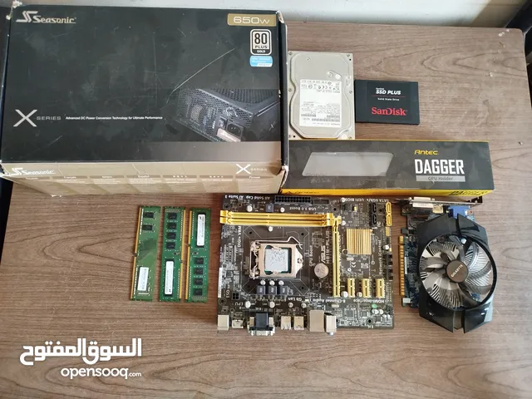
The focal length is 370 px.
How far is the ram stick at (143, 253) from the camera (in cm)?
52.6
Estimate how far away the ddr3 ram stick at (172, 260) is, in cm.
52.7
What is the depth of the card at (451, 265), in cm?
51.2
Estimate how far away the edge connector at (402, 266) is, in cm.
52.5
